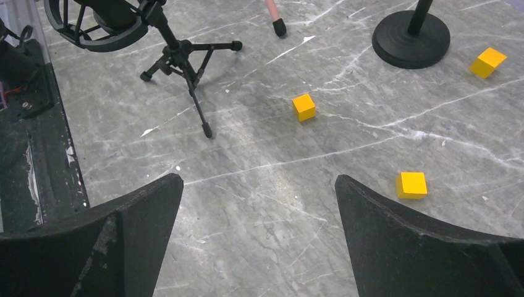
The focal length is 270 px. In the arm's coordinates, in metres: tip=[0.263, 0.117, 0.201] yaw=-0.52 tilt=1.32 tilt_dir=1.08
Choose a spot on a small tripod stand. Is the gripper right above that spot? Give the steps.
Small tripod stand: at (177, 51)
Going straight down, the gripper lands at: (285, 233)
Gap right in the picture ≈ -0.131 m
Gap up in the picture ≈ 0.226 m
Picture right, in the arm's axes = (cos(yaw), sin(yaw)) = (cos(-0.52), sin(-0.52)) = (0.868, -0.497)
Picture up, in the arm's axes = (-sin(yaw), cos(yaw)) = (0.497, 0.868)
Move = gap right * picture right + gap up * picture up = -0.131 * (0.868, -0.497) + 0.226 * (0.497, 0.868) = (-0.001, 0.261) m
Target = tip + move = (0.263, 0.117) + (-0.001, 0.261) = (0.262, 0.378) m
Length of the move = sqrt((-0.001)^2 + 0.261^2) = 0.261 m
Lined up (within 0.02 m)? 0.261 >= 0.02, so no
